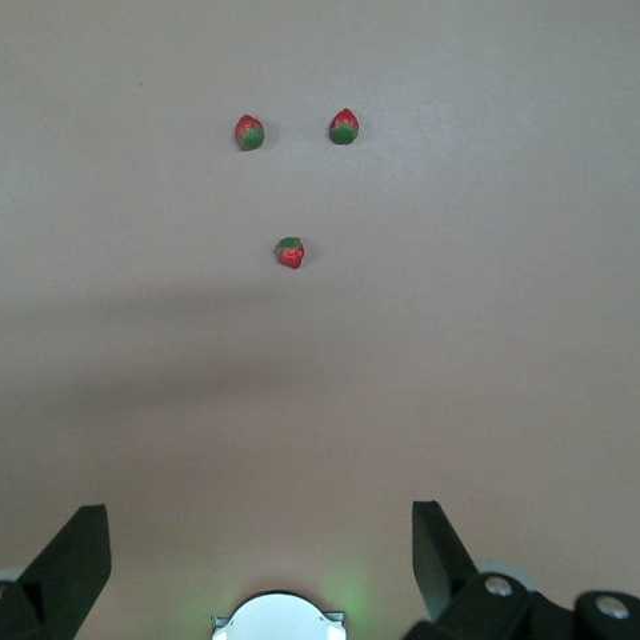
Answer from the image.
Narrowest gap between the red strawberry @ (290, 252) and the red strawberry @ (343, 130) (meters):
0.114 m
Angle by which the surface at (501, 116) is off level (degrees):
0 deg
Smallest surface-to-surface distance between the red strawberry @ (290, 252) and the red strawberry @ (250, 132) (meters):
0.105 m
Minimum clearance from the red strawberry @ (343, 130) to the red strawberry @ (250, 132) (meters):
0.073 m
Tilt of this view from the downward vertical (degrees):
14 deg
